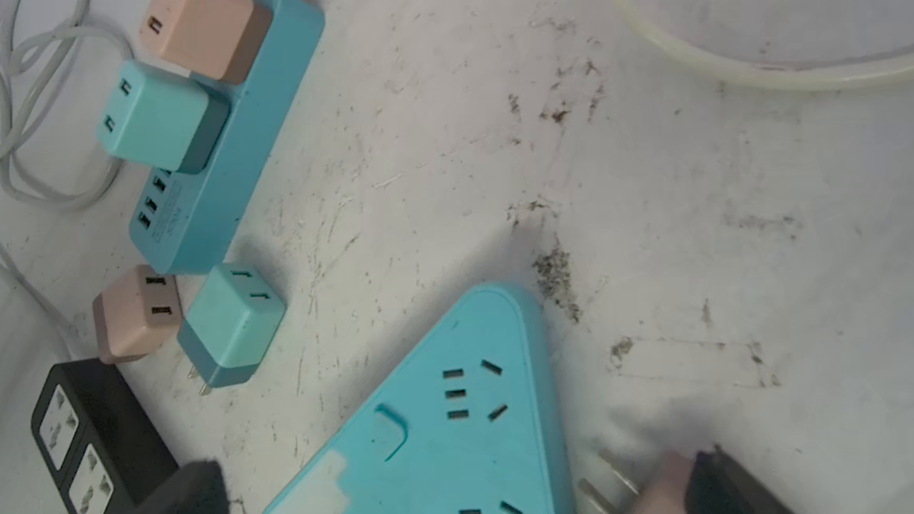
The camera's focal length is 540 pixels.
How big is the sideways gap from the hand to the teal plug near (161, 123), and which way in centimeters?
13.4cm left
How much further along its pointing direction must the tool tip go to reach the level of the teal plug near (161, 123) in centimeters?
17.8cm
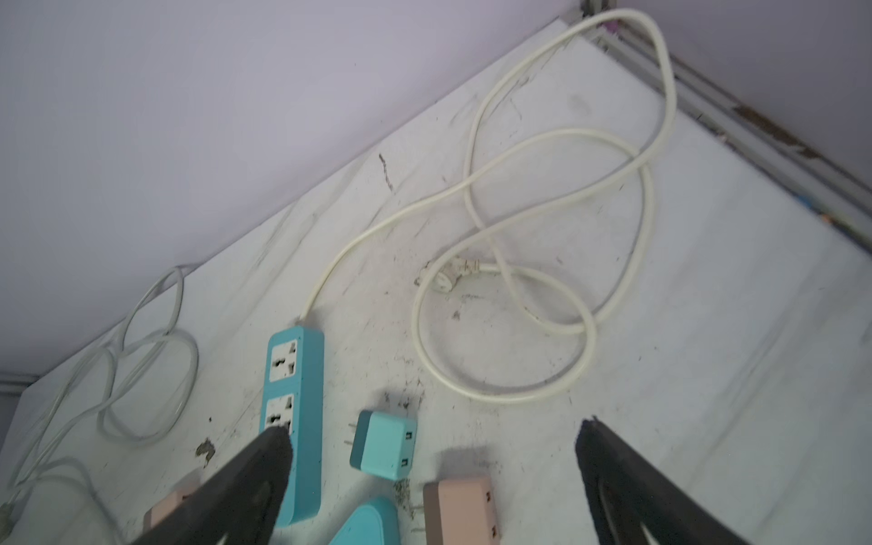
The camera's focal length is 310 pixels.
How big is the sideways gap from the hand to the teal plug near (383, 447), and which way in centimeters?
3.5cm left
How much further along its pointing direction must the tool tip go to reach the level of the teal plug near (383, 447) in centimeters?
9.5cm
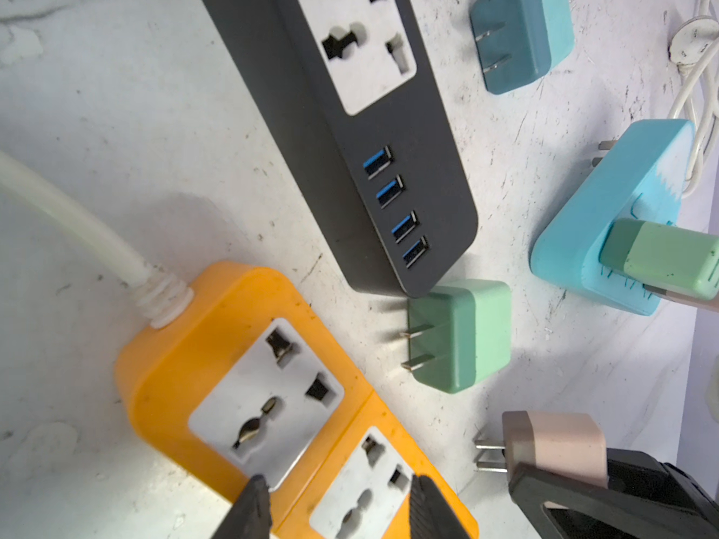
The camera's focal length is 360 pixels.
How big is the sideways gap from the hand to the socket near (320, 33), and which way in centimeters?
0.5cm left
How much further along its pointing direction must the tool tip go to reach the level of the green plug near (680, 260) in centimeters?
10.3cm
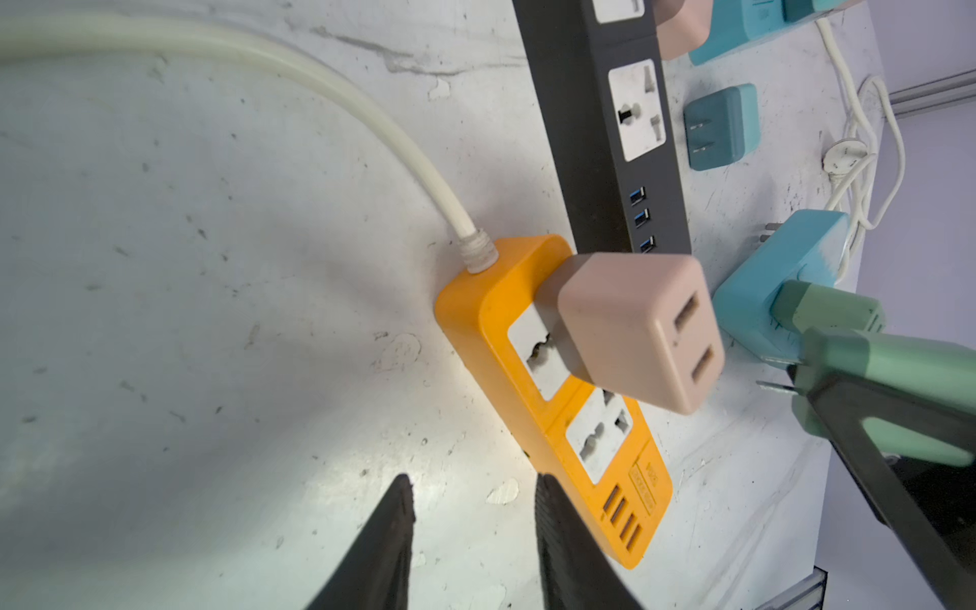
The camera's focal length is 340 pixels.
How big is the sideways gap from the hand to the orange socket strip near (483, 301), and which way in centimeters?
0.2cm right
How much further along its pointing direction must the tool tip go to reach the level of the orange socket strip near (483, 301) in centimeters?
3.7cm
